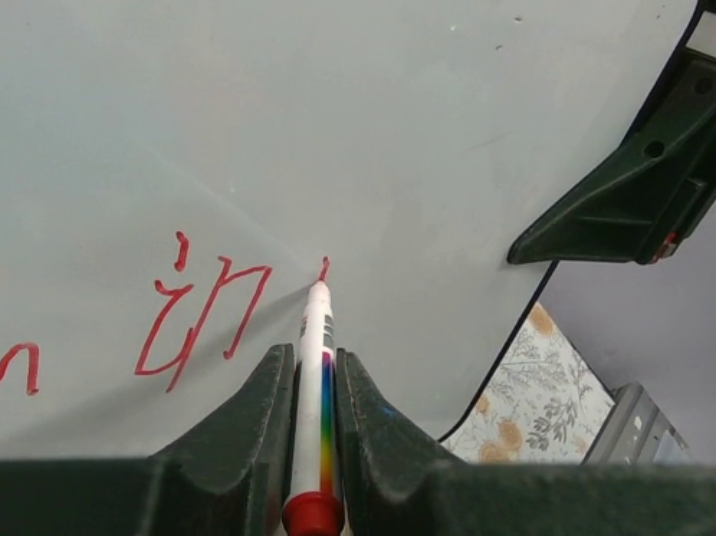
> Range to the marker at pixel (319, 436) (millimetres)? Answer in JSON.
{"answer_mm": 108}
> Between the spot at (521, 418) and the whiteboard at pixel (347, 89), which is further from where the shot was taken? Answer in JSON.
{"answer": "spot at (521, 418)"}
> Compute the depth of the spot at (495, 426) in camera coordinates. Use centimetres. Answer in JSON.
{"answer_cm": 49.8}
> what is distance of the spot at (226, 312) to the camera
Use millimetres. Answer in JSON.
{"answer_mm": 194}
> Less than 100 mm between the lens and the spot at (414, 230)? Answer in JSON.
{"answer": false}
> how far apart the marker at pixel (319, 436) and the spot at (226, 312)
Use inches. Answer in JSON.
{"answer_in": 3.8}
